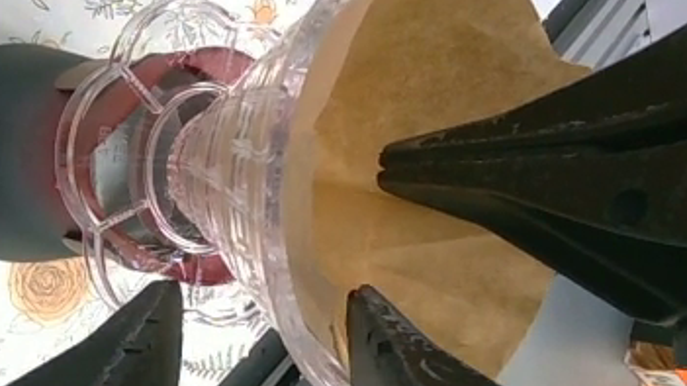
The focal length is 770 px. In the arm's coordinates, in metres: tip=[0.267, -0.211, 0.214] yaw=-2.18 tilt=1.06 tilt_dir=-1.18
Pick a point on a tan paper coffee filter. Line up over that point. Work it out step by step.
Tan paper coffee filter: at (445, 46)
Where the gripper would land: (261, 298)
Error right in the picture ≈ 0.063 m
Error up in the picture ≈ 0.056 m
Picture right, in the arm's axes = (cos(yaw), sin(yaw)) = (cos(-2.18), sin(-2.18)) = (-0.572, -0.820)
Picture up, in the arm's axes = (-sin(yaw), cos(yaw)) = (0.820, -0.572)
Move = error right · picture right + error up · picture up = 0.063 · (-0.572, -0.820) + 0.056 · (0.820, -0.572) = (0.010, -0.084) m
Target = tip + move = (0.267, -0.211) + (0.010, -0.084) = (0.277, -0.295) m
Length of the move = √(0.010² + (-0.084)²) = 0.085 m
Lined up already (within 0.02 m)? 0.085 ≥ 0.02, so no
